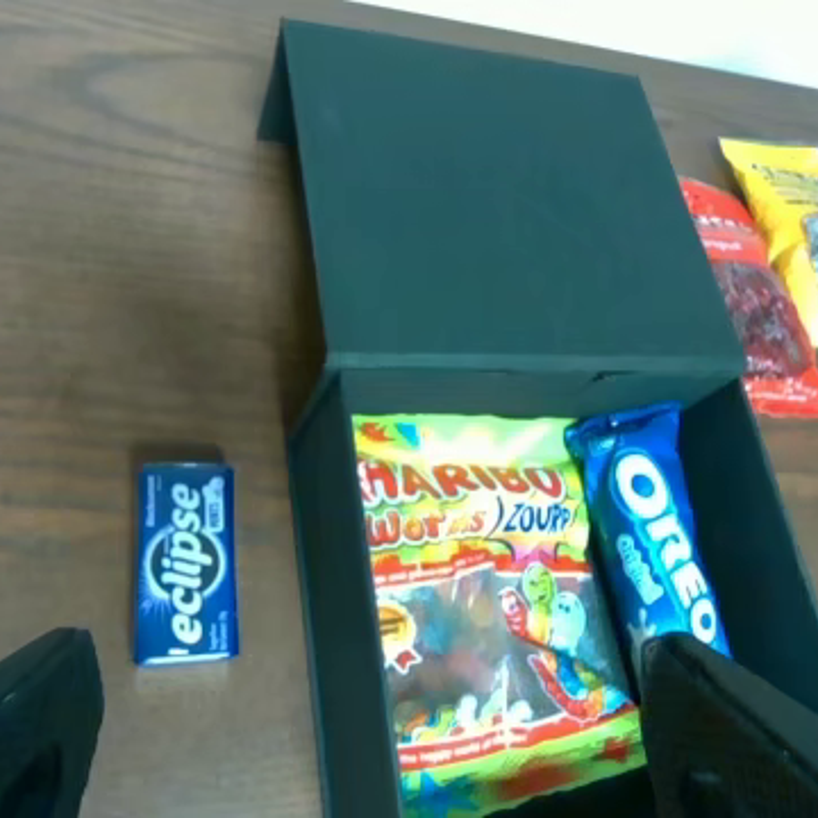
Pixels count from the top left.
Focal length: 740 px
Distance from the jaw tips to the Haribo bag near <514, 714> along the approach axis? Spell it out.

thirteen centimetres

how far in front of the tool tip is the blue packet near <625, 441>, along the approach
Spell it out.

twenty-four centimetres

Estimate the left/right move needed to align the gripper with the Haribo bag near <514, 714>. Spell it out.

right: six centimetres

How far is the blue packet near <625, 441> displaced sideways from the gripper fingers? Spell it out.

right: twelve centimetres

